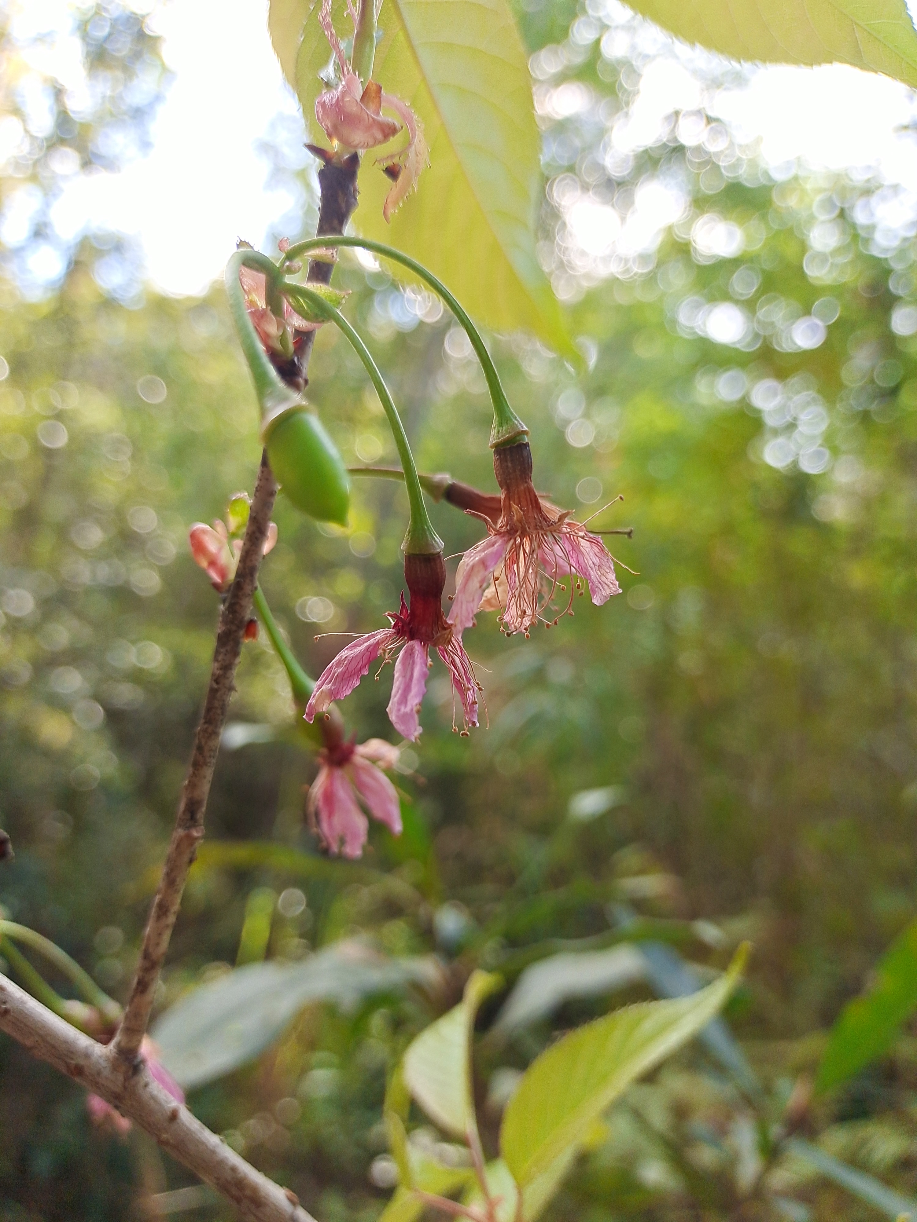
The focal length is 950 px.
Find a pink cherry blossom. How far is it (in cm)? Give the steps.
Pixel: (527, 555)
Opposite edges: (505, 631), (527, 445)
Size in pixels = √((527 - 505)² + (631 - 445)²) = 187 px
Physical size ≈ 2.2 cm
Depth = focal length × physical size / size in pixels = 950 × 2.2 / 187 = 11.2 cm
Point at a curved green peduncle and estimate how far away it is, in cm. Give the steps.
Pixel: (412, 483)
Opposite edges: (305, 285), (439, 549)
Size in pixels = √((439 - 305)² + (549 - 285)²) = 296 px
Physical size ≈ 2.8 cm
Depth = focal length × physical size / size in pixels = 950 × 2.8 / 296 = 9.0 cm
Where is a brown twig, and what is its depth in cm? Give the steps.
Pixel: (223, 681)
Opposite edges: (125, 1060), (345, 162)
Size in pixels = √((345 - 125)² + (1060 - 162)²) = 925 px
Physical size ≈ 9.1 cm
Depth = focal length × physical size / size in pixels = 950 × 9.1 / 925 = 9.3 cm
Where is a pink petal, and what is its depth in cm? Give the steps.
Pixel: (405, 157)
Opposite edges: (389, 220), (406, 103)
Size in pixels = √((406 - 389)² + (220 - 103)²) = 118 px
Physical size ≈ 1.3 cm
Depth = focal length × physical size / size in pixels = 950 × 1.3 / 118 = 10.5 cm
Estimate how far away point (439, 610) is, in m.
0.099
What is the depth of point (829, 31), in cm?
8.8
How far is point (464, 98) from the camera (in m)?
0.103
